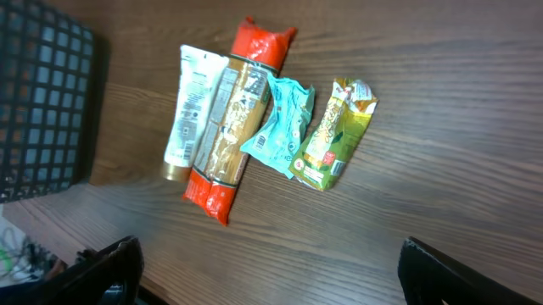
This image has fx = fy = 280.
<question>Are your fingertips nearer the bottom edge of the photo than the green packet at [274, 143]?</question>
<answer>yes</answer>
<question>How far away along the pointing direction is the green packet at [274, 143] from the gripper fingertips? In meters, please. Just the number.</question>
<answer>0.273</answer>
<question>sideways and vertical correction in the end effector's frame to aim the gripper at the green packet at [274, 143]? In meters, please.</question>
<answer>0.006 right, 0.075 down</answer>
